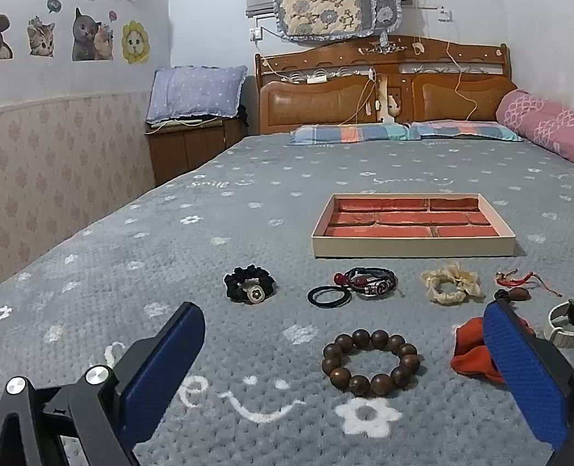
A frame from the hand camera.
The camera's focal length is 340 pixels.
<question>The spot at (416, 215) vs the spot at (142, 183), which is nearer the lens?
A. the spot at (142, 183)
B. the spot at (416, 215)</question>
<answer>B. the spot at (416, 215)</answer>
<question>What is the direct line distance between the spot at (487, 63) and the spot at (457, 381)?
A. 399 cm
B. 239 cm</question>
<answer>B. 239 cm</answer>
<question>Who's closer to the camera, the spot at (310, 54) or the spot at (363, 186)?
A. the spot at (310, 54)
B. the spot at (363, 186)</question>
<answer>B. the spot at (363, 186)</answer>
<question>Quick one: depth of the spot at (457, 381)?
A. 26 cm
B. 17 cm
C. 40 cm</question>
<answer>A. 26 cm</answer>
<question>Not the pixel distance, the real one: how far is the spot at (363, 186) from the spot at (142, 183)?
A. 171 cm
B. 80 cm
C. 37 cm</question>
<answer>A. 171 cm</answer>
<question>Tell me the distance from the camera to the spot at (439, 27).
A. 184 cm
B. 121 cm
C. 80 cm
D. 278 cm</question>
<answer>A. 184 cm</answer>
